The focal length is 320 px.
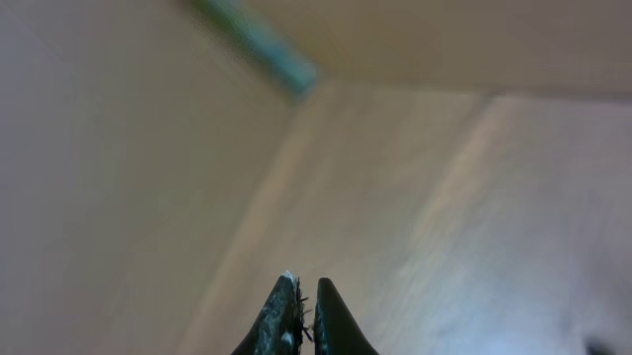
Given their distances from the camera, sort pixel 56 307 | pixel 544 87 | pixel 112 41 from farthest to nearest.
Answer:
1. pixel 56 307
2. pixel 112 41
3. pixel 544 87

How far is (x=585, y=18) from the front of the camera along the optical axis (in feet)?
0.951

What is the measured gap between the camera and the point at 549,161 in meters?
0.374

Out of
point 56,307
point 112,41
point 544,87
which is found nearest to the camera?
point 544,87

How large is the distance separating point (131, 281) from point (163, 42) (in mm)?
419

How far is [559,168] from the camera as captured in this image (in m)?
0.366

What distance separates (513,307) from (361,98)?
417 millimetres

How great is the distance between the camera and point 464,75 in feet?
1.520

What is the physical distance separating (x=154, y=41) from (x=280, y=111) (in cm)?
26.6

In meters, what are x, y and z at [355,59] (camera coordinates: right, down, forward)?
(0.076, -0.213, 0.584)

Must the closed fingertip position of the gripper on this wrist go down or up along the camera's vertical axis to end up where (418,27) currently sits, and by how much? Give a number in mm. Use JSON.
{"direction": "up", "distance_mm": 227}

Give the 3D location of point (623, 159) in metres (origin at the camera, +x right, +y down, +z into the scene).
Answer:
(0.324, -0.018, 0.332)

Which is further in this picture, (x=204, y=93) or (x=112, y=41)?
(x=204, y=93)

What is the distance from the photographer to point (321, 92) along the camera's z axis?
0.700 m

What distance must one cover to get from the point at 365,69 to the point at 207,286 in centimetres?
54.8

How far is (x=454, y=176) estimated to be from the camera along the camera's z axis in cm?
44.1

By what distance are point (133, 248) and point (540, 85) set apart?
0.673 m

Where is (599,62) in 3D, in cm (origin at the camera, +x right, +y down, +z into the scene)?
(29.6, -11.7, 32.8)

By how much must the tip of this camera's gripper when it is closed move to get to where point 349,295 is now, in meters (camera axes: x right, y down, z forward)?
(0.053, 0.142, 0.379)

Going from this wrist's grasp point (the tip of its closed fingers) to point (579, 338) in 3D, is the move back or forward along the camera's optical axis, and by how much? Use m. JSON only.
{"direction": "forward", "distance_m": 0.208}

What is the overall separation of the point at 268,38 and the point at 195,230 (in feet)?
1.310

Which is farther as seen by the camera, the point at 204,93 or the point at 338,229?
the point at 204,93

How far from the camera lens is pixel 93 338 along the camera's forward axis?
0.560 meters

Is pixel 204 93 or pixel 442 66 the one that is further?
pixel 204 93

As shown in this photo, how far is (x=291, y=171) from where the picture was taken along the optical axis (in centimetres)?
66.4

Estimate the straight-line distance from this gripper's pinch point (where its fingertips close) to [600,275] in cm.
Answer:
35.9

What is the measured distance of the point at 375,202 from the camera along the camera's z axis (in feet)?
1.658
